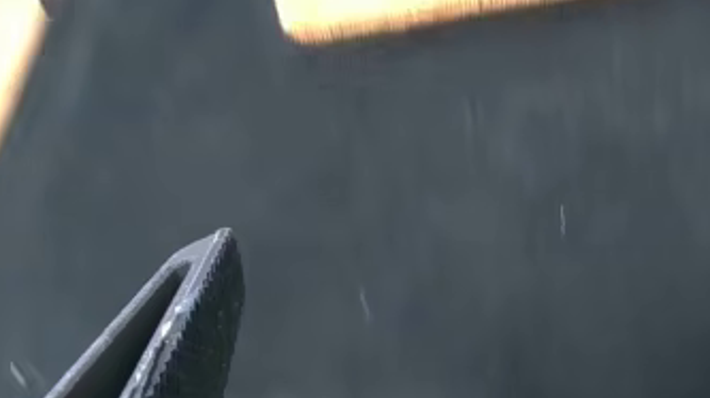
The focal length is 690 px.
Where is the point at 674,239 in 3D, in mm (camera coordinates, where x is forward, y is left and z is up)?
(283, -138, -17)

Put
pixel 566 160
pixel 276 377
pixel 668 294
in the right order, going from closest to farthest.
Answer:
pixel 668 294 < pixel 276 377 < pixel 566 160

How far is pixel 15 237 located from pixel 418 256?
21.9cm

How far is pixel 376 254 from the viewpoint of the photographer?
319 mm

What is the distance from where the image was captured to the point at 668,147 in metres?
0.315

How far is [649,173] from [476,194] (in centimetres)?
8.1

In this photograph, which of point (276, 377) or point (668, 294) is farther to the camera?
point (276, 377)

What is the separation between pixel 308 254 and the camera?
1.078ft

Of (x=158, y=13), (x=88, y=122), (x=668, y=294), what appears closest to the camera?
(x=668, y=294)

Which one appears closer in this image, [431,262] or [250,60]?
[431,262]

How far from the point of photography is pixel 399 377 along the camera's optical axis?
0.908 ft

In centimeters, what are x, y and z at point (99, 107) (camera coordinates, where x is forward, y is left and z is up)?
(44.0, 15.1, 5.3)

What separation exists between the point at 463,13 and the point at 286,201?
16.0 centimetres

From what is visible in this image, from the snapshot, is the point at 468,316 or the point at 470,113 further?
the point at 470,113

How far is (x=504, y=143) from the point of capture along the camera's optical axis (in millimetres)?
341

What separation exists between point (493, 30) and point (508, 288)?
17.4 cm

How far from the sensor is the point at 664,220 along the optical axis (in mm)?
291

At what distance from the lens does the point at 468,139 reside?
1.146 feet

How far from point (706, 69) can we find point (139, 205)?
0.991 ft

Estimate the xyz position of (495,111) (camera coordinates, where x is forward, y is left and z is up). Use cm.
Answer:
(35.7, -7.4, 4.5)

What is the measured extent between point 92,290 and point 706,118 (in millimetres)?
310

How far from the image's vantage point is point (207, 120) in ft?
1.338

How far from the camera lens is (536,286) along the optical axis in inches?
11.26
